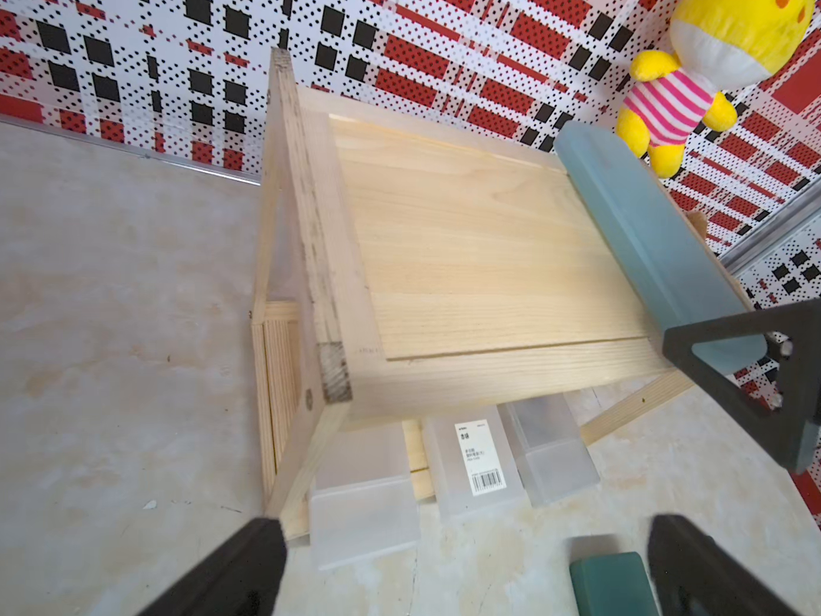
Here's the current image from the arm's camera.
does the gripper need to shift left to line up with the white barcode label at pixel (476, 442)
no

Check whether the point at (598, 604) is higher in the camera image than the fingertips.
no

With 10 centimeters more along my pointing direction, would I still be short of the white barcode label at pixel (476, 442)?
yes

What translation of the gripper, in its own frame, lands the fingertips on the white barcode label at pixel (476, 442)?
right: 1.0 centimeters, down: 16.0 centimeters, forward: 19.5 centimeters

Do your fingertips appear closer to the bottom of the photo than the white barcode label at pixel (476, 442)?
yes

